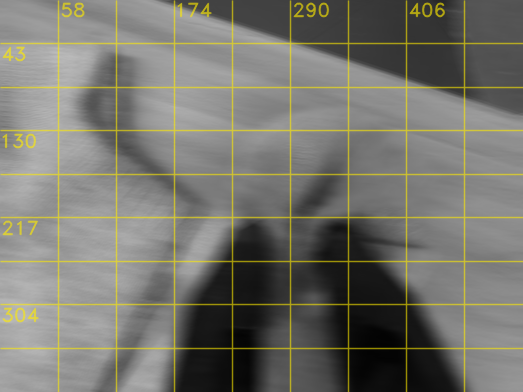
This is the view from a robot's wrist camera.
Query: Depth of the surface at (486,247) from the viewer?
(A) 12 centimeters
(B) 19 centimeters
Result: (A) 12 centimeters
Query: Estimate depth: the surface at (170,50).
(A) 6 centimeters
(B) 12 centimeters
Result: (B) 12 centimeters
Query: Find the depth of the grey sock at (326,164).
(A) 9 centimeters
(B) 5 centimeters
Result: (A) 9 centimeters
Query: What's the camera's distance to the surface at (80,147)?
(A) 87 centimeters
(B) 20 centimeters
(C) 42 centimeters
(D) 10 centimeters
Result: (D) 10 centimeters
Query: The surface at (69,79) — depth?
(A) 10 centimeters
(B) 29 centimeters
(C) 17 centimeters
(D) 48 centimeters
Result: (A) 10 centimeters
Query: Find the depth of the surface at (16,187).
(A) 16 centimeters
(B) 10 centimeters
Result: (B) 10 centimeters
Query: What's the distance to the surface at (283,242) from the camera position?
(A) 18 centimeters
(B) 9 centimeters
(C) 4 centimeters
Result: (B) 9 centimeters
